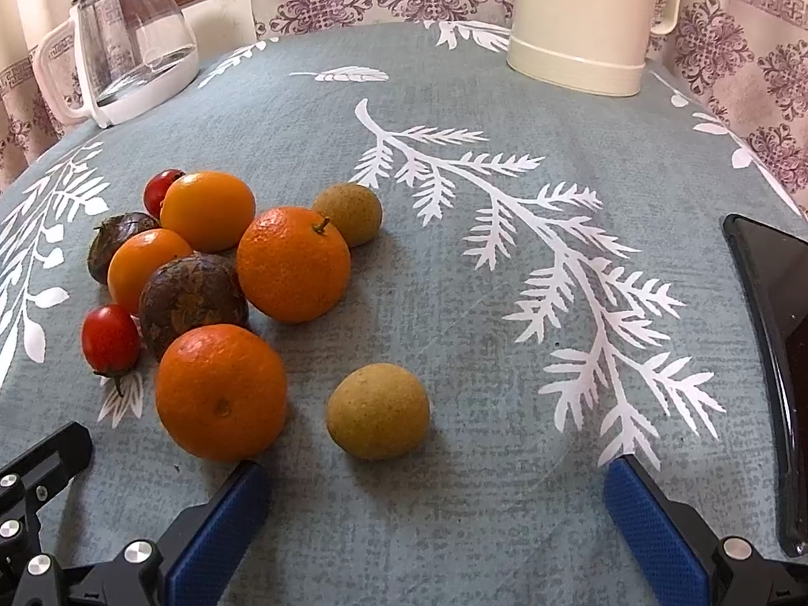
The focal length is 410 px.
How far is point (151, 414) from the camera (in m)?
0.122
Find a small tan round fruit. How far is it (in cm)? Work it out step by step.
Location: (378, 410)
Endpoints: (326, 411), (429, 411)
Span in the image = 429 - 326 = 103 px
True span: about 2.7 cm
Depth = focal length * true span / span in the image = 410 * 2.7 / 103 = 10.7 cm
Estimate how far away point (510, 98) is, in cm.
25.1
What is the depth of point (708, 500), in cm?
10.1
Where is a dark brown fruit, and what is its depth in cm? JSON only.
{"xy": [195, 291], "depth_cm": 12.0}
